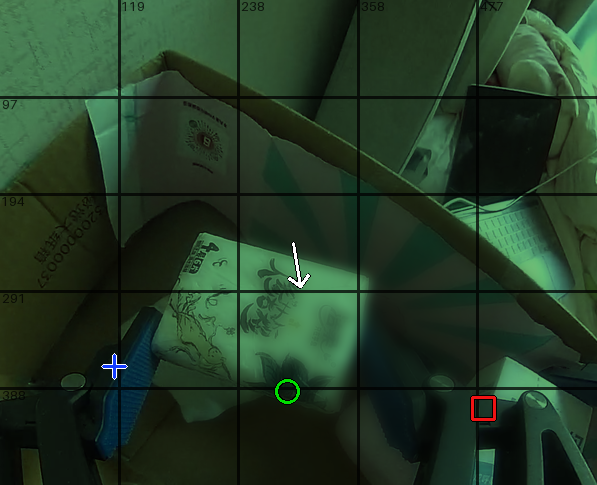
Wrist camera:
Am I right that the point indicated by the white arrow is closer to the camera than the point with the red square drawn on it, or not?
No
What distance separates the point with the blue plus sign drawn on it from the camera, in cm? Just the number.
7.6
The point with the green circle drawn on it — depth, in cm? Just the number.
9.4
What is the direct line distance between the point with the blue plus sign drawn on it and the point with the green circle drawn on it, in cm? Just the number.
4.9
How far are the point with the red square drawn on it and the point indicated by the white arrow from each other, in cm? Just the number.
6.5
